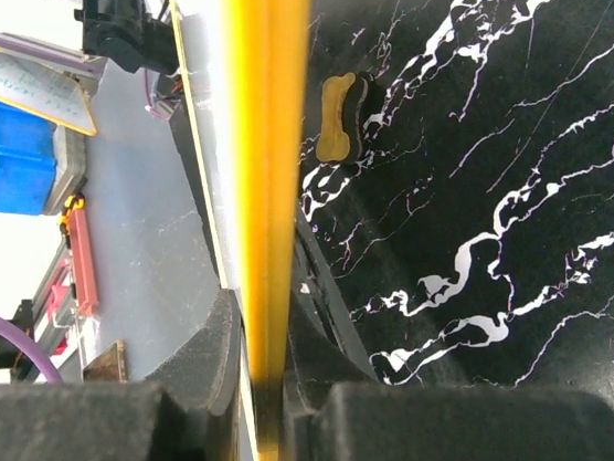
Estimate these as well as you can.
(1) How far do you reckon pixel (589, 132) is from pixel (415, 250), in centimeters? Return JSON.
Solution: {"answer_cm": 13.0}
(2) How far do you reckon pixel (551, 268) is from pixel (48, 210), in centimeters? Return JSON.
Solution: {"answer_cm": 96.0}
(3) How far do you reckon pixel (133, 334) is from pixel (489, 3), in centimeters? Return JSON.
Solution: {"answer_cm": 60.6}
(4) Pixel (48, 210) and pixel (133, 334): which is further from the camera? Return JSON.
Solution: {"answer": "pixel (48, 210)"}
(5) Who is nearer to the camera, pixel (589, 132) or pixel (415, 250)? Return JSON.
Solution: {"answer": "pixel (589, 132)"}
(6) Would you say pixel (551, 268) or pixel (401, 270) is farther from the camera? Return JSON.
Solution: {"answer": "pixel (401, 270)"}
